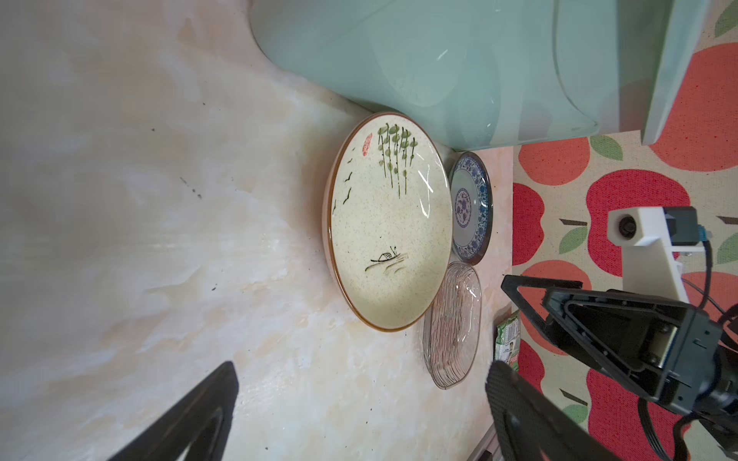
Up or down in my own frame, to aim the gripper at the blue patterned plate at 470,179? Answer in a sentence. Shift down.
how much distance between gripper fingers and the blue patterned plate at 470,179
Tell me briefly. roughly 36.5 cm
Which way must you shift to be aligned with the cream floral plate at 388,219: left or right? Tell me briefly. Hmm, right.
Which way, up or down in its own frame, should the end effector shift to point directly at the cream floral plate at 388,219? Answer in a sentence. Shift down.
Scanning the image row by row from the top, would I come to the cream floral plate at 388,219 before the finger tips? Yes.
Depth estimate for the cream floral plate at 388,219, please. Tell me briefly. Roughly 26.4 cm.
